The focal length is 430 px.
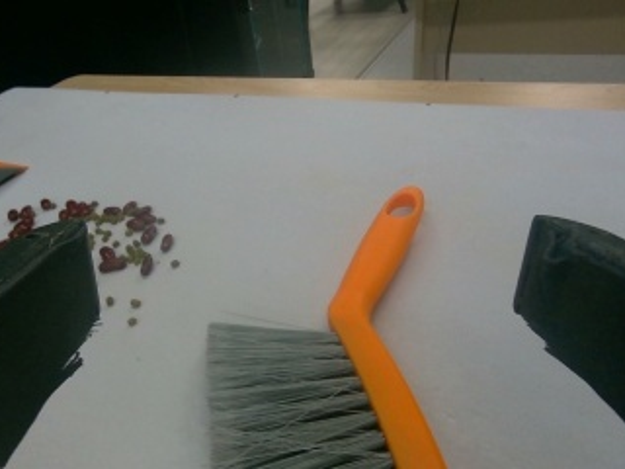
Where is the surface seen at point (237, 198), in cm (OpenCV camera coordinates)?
(-5.5, -2.6, 30.5)

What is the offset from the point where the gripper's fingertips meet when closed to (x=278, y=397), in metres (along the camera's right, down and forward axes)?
(-0.013, 0.059, 0.061)

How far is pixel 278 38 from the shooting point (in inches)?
69.64

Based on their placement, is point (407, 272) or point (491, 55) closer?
point (407, 272)

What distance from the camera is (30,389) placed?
0.064 m

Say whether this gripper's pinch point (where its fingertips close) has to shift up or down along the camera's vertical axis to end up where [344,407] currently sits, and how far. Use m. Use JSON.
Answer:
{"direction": "down", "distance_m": 0.059}

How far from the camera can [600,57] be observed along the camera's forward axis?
4.238 feet

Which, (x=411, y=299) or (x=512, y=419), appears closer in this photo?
(x=512, y=419)

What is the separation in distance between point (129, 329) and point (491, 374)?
0.176 meters

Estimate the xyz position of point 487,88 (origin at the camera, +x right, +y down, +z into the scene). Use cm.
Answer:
(17.1, -14.4, 43.4)

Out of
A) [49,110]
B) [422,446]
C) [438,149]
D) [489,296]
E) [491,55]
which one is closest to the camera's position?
[422,446]

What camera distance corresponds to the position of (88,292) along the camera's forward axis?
8.0 cm

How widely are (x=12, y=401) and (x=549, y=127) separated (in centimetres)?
36.5

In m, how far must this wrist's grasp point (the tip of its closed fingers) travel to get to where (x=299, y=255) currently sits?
0.139

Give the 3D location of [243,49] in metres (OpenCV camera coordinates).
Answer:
(-0.257, -0.682, 1.546)

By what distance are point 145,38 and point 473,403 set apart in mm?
1517

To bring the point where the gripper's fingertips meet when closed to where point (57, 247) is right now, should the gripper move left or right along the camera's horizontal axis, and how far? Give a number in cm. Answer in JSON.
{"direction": "left", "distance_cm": 4.4}

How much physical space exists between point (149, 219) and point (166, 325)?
102 millimetres

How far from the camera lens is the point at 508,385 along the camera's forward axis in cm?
17.9

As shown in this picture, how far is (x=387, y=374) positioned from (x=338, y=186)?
161 millimetres

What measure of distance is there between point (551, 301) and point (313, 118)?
339mm

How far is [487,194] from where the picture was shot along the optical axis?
278 mm

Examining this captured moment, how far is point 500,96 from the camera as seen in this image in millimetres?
413

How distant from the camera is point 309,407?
169 mm

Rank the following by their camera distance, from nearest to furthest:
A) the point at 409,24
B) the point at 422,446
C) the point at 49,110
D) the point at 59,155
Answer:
the point at 422,446 < the point at 59,155 < the point at 49,110 < the point at 409,24

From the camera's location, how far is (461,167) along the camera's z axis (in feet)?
1.003

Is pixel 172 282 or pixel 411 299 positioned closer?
pixel 411 299
